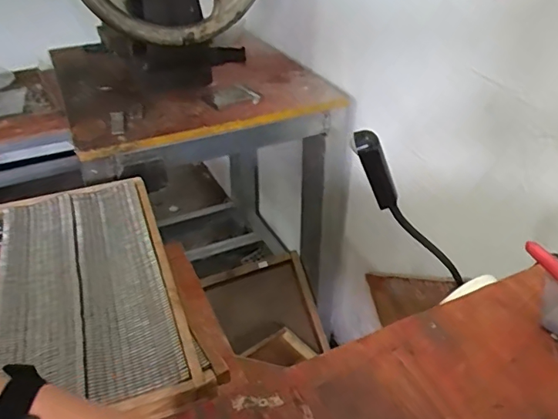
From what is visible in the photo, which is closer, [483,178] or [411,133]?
[483,178]

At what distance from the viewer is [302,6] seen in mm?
1092

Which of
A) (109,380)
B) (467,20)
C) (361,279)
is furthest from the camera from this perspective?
(361,279)

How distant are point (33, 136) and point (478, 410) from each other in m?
1.38

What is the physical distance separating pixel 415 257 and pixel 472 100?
0.43 metres

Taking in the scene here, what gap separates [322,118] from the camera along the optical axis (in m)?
0.96

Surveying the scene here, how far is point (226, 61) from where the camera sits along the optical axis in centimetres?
113.5

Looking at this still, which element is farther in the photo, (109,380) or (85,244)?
(85,244)

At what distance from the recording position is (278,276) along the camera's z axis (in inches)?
49.45

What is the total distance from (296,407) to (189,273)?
1.666 feet

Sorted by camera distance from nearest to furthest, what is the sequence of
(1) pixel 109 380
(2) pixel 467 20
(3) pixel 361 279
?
(1) pixel 109 380 → (2) pixel 467 20 → (3) pixel 361 279

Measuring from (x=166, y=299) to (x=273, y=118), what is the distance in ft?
1.49

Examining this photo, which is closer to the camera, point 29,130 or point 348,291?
point 348,291

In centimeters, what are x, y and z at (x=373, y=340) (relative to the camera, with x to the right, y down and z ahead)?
(8.8, 12.3, 46.4)

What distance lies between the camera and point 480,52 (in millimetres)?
685

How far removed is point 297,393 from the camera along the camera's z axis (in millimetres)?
421

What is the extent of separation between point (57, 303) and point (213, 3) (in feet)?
1.95

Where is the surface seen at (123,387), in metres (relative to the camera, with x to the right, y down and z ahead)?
(-0.146, 0.167, 0.467)

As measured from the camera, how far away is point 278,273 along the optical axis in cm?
125.5

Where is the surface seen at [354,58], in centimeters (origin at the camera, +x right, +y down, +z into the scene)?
(14.8, -29.6, 97.1)

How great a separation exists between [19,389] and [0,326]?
0.26 metres

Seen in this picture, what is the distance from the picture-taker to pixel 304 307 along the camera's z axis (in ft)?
4.21

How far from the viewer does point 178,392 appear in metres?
0.45
